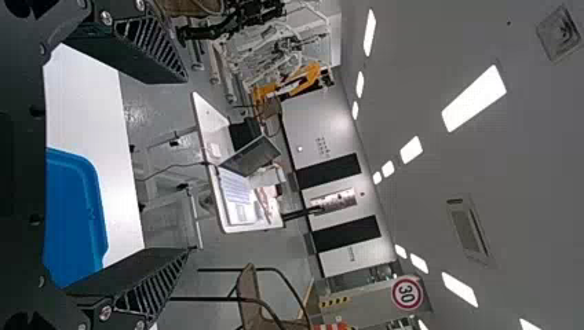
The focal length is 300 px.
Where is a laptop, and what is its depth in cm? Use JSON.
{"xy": [254, 156], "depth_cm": 133.7}
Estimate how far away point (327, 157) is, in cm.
908.7
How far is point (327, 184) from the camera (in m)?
9.217
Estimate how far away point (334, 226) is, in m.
9.610
